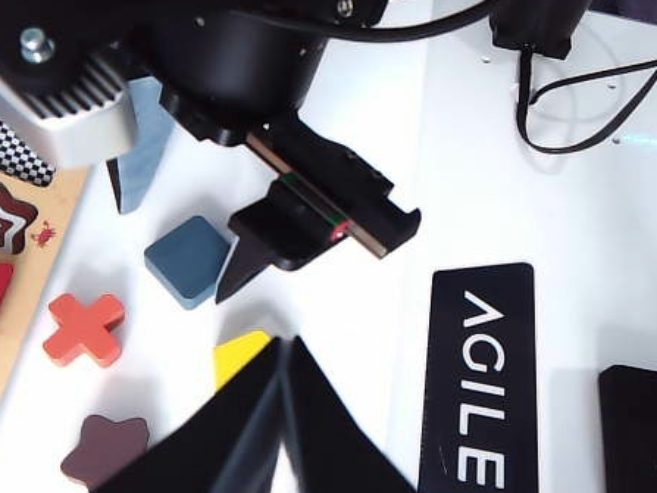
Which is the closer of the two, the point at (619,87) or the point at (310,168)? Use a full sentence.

Of the point at (619,87) and the point at (310,168), the lower depth value goes to the point at (310,168).

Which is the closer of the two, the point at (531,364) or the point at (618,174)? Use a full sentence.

Of the point at (531,364) and the point at (618,174), the lower depth value goes to the point at (531,364).

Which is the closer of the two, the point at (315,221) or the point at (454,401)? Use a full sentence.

Of the point at (315,221) and the point at (454,401), the lower depth value goes to the point at (315,221).

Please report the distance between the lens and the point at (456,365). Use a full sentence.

The point at (456,365) appears at a camera distance of 48.5 cm.

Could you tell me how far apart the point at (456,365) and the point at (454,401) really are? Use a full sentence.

distance from the point at (456,365) to the point at (454,401) is roughly 2.7 cm

